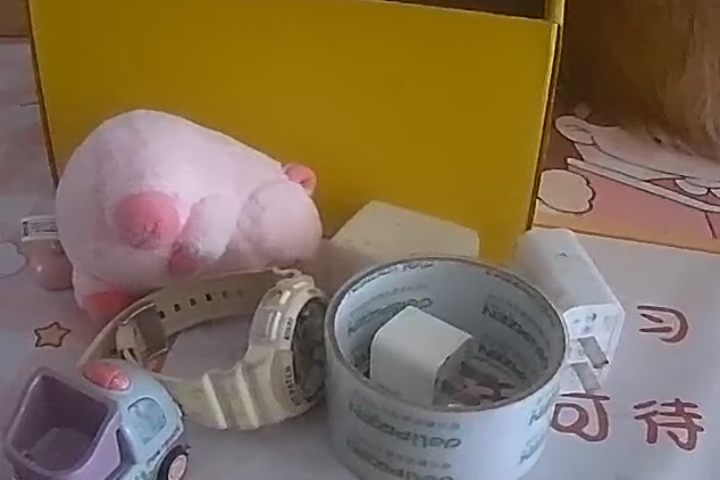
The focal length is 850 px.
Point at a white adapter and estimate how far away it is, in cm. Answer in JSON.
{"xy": [583, 294], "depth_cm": 30.2}
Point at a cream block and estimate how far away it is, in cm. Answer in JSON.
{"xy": [407, 230], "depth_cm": 35.3}
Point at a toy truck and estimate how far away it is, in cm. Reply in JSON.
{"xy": [93, 440], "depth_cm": 25.1}
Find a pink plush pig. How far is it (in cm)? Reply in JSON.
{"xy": [176, 210], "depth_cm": 29.2}
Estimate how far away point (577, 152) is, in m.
0.474
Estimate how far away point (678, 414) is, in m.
0.316
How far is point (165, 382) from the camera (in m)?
0.282
